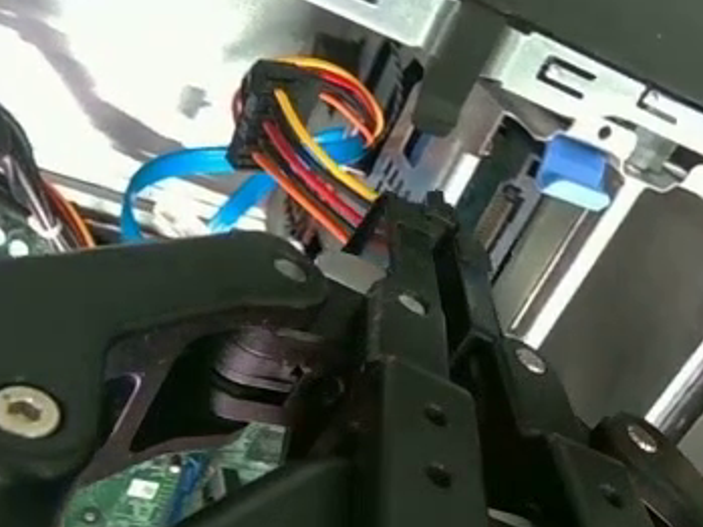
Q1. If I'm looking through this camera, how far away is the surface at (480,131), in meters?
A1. 0.191 meters

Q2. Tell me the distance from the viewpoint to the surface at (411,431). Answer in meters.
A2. 0.085 meters

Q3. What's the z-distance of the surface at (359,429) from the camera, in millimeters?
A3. 89 millimeters

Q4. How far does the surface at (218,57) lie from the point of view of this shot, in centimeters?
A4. 31.3 centimeters

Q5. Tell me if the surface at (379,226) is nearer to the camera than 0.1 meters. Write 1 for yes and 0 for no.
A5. 0

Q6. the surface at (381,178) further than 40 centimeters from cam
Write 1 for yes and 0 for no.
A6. 0

